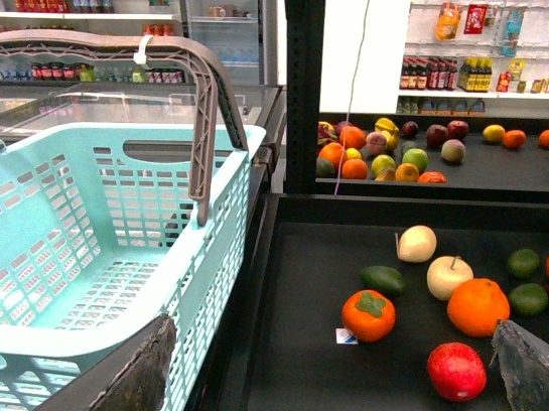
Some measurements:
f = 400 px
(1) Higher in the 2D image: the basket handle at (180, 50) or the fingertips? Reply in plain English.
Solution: The basket handle at (180, 50) is higher in the 2D image.
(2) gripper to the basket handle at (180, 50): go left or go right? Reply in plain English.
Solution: Looks like left.
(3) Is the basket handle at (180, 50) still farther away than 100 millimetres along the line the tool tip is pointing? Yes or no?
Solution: Yes
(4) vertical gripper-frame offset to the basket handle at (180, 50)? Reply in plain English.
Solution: Go 47 millimetres up.
